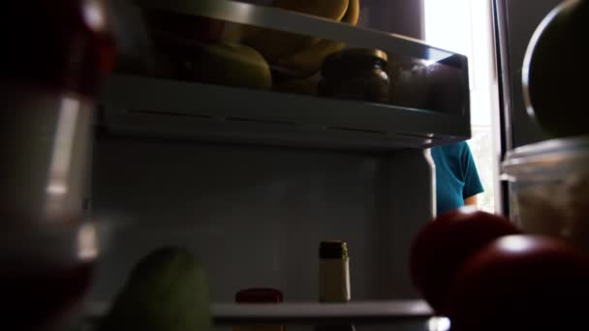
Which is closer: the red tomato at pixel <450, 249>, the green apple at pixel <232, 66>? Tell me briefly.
The red tomato is nearer the lens.
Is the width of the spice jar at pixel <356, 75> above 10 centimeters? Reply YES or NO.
NO
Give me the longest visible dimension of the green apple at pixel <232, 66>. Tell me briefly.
It's 7.1 centimeters long.
